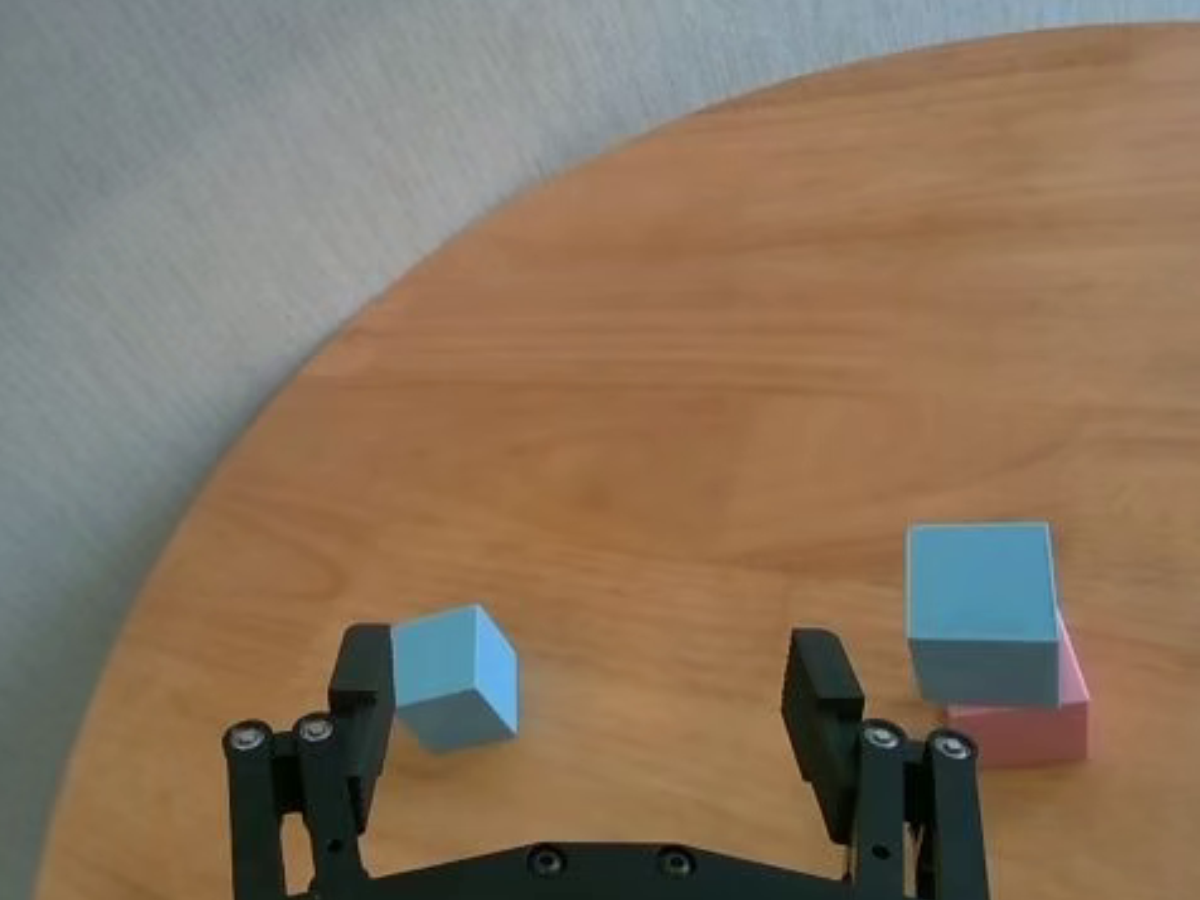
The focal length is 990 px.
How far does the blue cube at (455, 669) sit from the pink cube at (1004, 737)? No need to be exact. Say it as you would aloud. fifteen centimetres
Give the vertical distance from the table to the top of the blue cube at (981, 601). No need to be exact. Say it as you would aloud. six centimetres
